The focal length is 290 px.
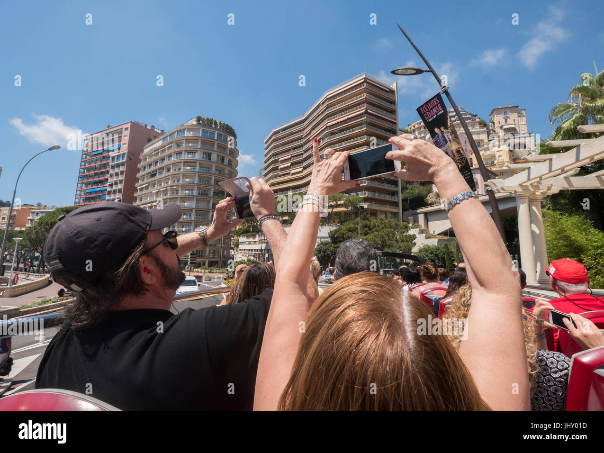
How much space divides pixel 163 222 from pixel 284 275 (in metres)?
0.73

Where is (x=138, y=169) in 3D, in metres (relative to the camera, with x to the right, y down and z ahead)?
(-44.10, -15.36, 77.79)

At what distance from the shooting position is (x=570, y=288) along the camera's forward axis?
262cm

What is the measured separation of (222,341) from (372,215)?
63.6 m

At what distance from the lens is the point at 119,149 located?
79.7 m

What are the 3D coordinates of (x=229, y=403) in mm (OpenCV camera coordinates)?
(-262, 638, 1045)

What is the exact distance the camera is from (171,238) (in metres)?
1.44

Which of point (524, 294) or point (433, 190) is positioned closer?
point (524, 294)

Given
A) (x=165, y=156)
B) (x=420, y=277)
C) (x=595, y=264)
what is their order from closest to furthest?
(x=420, y=277), (x=595, y=264), (x=165, y=156)

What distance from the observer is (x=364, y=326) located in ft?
2.43

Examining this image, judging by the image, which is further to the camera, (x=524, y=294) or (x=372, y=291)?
(x=524, y=294)

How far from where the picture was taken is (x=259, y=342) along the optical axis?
3.57 feet

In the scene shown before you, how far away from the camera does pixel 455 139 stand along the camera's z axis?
5.44 meters

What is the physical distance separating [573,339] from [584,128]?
8.19 metres

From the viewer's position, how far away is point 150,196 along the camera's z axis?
6859 centimetres

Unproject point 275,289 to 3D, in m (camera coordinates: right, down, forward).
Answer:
(-0.09, 0.22, 1.01)

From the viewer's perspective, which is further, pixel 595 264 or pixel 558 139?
pixel 558 139

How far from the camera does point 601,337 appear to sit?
1707 millimetres

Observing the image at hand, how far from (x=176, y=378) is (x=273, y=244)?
65 cm

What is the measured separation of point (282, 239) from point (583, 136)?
746 inches

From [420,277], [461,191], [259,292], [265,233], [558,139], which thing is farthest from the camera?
[558,139]

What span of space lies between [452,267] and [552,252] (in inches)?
908

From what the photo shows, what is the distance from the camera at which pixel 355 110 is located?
67.5 meters
